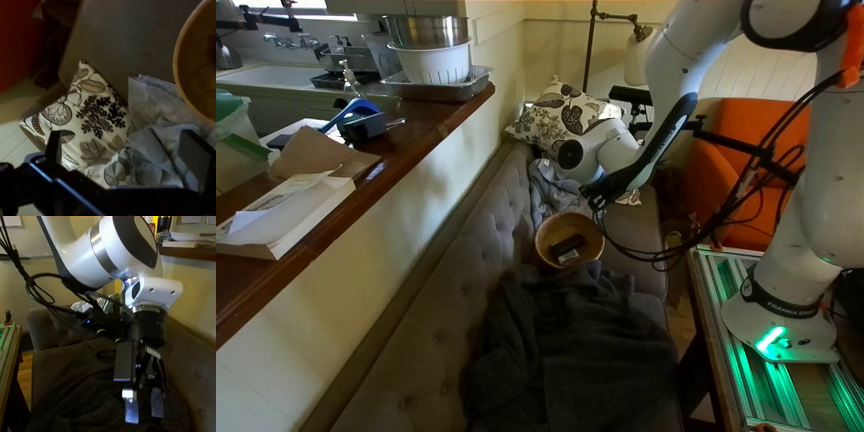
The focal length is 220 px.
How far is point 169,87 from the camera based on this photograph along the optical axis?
63.7 cm

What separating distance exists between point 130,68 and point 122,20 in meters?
0.147

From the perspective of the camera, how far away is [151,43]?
1.924 feet

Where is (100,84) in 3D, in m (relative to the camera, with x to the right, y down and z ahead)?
(-0.028, -0.082, 0.784)

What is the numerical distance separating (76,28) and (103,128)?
0.351 meters

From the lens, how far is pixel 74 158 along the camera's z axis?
793 millimetres

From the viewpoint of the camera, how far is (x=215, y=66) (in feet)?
1.593

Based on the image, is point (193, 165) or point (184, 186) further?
point (184, 186)

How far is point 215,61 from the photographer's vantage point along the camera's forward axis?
1.565 feet

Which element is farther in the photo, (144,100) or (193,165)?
(144,100)

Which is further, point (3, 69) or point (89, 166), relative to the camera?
point (3, 69)

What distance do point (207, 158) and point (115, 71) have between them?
24.47 inches

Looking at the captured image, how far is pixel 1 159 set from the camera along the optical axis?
1129mm

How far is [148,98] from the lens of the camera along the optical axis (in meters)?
0.694

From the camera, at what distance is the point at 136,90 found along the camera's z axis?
0.711 meters

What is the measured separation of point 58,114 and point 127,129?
0.255m

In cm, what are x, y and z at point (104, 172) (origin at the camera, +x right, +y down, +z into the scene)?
(-1.1, 20.0, 68.5)

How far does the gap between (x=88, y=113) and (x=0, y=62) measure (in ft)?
1.479

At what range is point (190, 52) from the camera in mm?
453

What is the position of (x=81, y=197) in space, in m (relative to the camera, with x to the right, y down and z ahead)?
(-0.010, 0.033, 0.081)

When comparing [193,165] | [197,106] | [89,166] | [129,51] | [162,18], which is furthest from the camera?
[89,166]

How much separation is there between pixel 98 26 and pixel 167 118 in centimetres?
34.5

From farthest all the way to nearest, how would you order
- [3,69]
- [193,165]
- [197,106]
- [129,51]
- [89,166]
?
[3,69] > [89,166] > [129,51] > [197,106] > [193,165]
